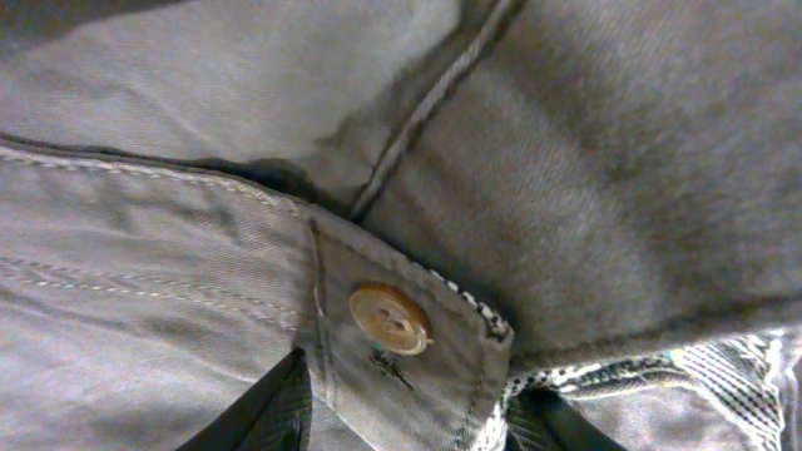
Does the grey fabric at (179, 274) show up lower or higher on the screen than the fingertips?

higher

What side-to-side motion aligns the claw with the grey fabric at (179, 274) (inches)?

1.8 in to the left

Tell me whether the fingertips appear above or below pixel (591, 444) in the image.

above

